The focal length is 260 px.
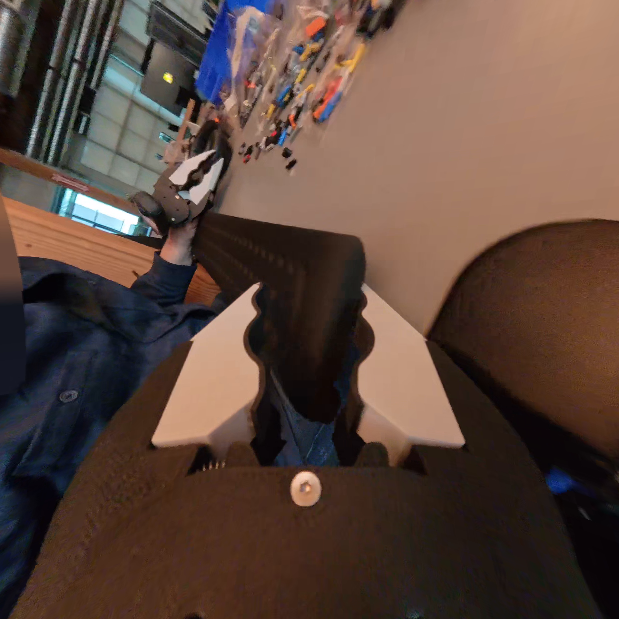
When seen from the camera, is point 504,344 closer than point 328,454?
Yes

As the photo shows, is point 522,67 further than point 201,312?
No

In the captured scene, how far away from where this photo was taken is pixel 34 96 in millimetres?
4391

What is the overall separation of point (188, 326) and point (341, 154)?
32.9 centimetres

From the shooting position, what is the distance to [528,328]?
0.286 ft

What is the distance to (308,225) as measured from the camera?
0.751ft

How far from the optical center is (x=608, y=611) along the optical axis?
0.06 m

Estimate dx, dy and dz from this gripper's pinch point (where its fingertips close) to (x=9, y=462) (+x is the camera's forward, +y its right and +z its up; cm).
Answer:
(6.6, -25.3, -14.4)

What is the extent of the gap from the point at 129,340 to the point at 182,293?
273mm

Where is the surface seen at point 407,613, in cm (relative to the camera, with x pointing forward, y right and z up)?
(3.7, 1.4, -4.3)

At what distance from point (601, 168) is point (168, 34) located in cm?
220.4

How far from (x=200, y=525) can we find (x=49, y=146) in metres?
7.58

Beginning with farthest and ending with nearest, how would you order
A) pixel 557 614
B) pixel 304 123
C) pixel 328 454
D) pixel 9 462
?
pixel 304 123, pixel 9 462, pixel 328 454, pixel 557 614

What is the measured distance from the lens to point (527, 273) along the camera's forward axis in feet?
0.30

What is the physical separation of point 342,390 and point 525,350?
3.23 inches

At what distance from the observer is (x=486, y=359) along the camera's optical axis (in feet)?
0.31

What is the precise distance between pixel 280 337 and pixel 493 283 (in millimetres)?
100

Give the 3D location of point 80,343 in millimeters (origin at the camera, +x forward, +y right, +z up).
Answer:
(314, -277, -41)

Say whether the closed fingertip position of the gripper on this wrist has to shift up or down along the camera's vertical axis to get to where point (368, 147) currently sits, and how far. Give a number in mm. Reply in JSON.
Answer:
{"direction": "up", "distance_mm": 102}

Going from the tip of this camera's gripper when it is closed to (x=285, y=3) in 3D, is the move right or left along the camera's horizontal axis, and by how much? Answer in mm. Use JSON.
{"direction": "left", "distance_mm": 49}

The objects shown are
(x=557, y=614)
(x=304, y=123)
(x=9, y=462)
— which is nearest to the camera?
(x=557, y=614)

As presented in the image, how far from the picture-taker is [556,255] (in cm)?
8.6

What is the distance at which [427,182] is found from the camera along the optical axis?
138 millimetres

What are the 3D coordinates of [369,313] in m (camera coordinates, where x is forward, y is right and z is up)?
(0.106, 0.025, -0.002)

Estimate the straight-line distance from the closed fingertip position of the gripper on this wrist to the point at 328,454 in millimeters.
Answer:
103

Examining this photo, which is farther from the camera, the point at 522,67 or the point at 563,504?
the point at 522,67

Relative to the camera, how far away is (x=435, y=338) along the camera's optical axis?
112 mm
